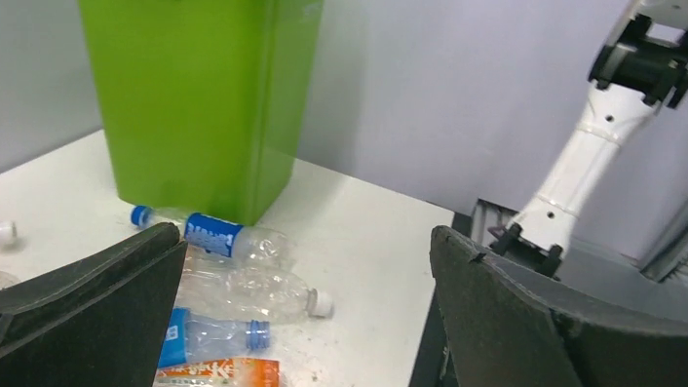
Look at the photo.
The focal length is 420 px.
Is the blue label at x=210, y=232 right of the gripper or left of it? left
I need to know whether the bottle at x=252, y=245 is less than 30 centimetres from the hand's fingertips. no
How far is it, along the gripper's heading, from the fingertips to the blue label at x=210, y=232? 22.1 centimetres
